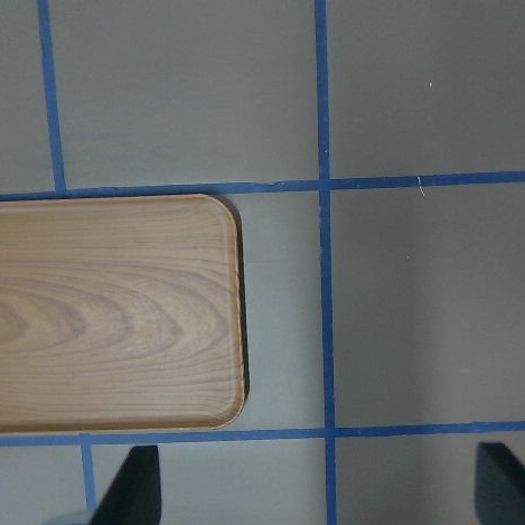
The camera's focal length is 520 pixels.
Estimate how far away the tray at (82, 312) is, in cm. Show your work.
Actual size ≈ 22.8 cm
Edge pixels: (76, 200), (84, 431)
Apparent size = √((84 − 76)² + (431 − 200)²) = 231 px
Depth = focal length × actual size / apparent size = 520 × 22.8 / 231 = 51.3 cm
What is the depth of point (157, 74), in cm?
46.3
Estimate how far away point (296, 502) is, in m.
0.522
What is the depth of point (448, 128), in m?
0.466
